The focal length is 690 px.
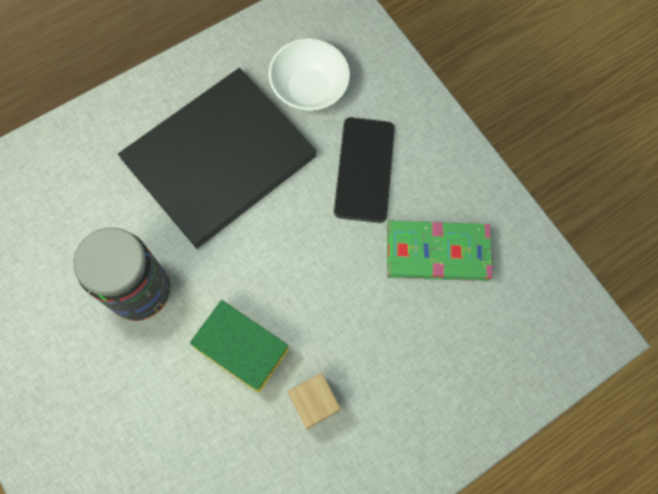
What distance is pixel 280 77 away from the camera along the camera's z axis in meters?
0.931

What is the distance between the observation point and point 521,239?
2.923 feet

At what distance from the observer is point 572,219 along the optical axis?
1.712m

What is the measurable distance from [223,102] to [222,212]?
0.153 m

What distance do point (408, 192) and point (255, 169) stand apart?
0.659 feet

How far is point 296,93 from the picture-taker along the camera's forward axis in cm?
93.7

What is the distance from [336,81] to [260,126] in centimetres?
12.4

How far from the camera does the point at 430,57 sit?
183.1cm

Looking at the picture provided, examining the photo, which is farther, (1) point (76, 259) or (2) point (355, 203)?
(2) point (355, 203)

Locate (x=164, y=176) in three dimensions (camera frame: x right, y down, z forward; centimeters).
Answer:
(-20.7, -9.0, 87.8)

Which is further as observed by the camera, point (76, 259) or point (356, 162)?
point (356, 162)

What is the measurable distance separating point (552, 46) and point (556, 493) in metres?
1.138

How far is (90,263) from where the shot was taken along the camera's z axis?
72.0 cm

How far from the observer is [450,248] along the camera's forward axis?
2.832ft

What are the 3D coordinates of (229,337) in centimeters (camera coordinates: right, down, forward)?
(-11.5, 10.4, 80.6)

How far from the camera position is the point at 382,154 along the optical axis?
91.0 centimetres
